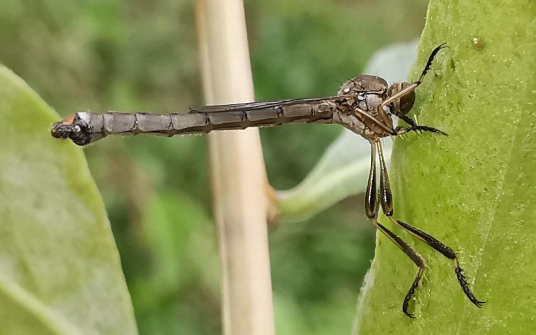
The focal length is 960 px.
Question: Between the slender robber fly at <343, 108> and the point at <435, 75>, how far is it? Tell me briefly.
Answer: Best guess: 1.1 cm.

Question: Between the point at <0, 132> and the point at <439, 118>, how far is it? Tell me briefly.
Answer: Best guess: 1.4 cm.

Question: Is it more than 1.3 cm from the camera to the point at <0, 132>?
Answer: Yes

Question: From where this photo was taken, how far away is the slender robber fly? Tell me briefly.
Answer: 4.0 cm from the camera.

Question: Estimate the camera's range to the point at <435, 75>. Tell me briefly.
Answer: Looks like 2.8 cm.

